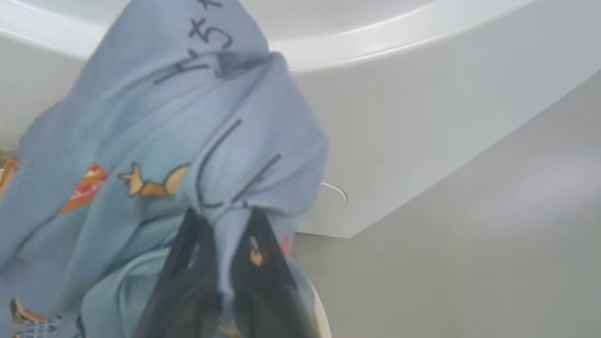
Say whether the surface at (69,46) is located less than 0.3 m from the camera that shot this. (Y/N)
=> Y
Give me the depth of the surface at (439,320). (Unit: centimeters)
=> Estimated at 52.4 cm.
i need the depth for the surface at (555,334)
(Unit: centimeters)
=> Maybe 59.3 cm.
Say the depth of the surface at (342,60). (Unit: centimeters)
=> Roughly 25.7 cm.
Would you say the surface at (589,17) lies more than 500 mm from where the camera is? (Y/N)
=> N
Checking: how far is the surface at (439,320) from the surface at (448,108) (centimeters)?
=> Just about 30.0 cm.
